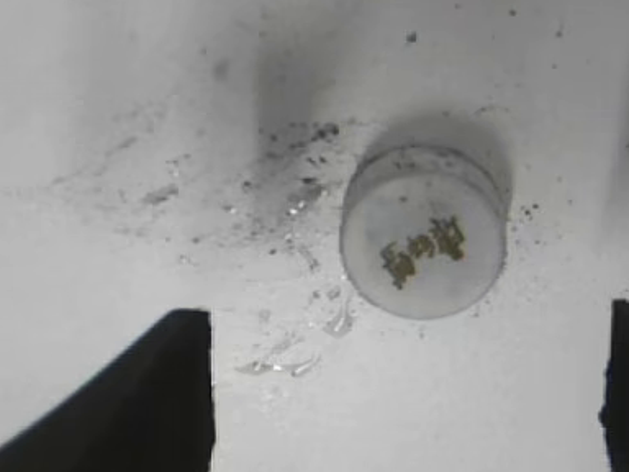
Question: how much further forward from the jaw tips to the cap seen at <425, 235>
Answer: Approx. 2.2 cm.

